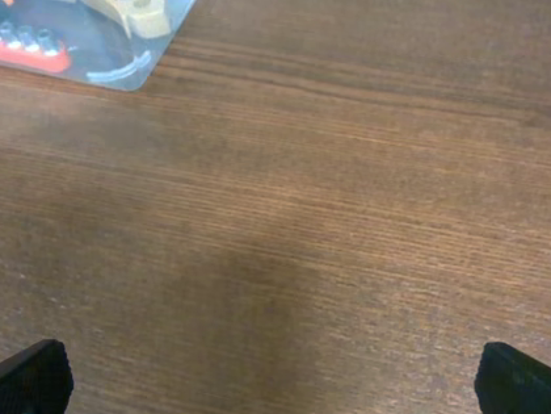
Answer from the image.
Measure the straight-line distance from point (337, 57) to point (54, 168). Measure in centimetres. Approx. 17.5 cm.
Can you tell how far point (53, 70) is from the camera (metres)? Approx. 0.253 m.
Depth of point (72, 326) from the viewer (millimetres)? Approx. 183 mm.
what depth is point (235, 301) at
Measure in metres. Approx. 0.188 m.
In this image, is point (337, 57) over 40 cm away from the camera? Nope.
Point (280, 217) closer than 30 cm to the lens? Yep.
